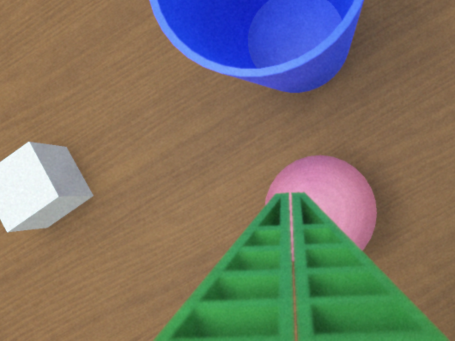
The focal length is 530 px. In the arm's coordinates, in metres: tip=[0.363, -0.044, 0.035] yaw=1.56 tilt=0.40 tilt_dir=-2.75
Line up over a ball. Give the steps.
Ball: at (331, 194)
Going straight down, the gripper lands at: (315, 209)
Error right in the picture ≈ 0.007 m
Error up in the picture ≈ 0.006 m
Picture right, in the arm's axes = (cos(yaw), sin(yaw)) = (cos(1.56), sin(1.56)) = (0.011, 1.000)
Picture up, in the arm's axes = (-sin(yaw), cos(yaw)) = (-1.000, 0.011)
Move = error right × picture right + error up × picture up = 0.007 × (0.011, 1.000) + 0.006 × (-1.000, 0.011) = (-0.006, 0.007) m
Target = tip + move = (0.363, -0.044) + (-0.006, 0.007) = (0.357, -0.037) m
Distance to move = √((-0.006)² + 0.007²) = 0.009 m
Already lined up (within 0.02 m)? 0.009 < 0.02, so yes
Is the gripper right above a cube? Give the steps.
Cube: at (35, 186)
Going straight down, the gripper lands at: (315, 209)
Error right in the picture ≈ -0.157 m
Error up in the picture ≈ 0.016 m
Picture right, in the arm's axes = (cos(yaw), sin(yaw)) = (cos(1.56), sin(1.56)) = (0.011, 1.000)
Picture up, in the arm's axes = (-sin(yaw), cos(yaw)) = (-1.000, 0.011)
Move = error right × picture right + error up × picture up = -0.157 × (0.011, 1.000) + 0.016 × (-1.000, 0.011) = (-0.018, -0.157) m
Target = tip + move = (0.363, -0.044) + (-0.018, -0.157) = (0.345, -0.201) m
Distance to move = √((-0.018)² + (-0.157)²) = 0.158 m
Lined up (within 0.02 m)? 0.158 ≥ 0.02, so no
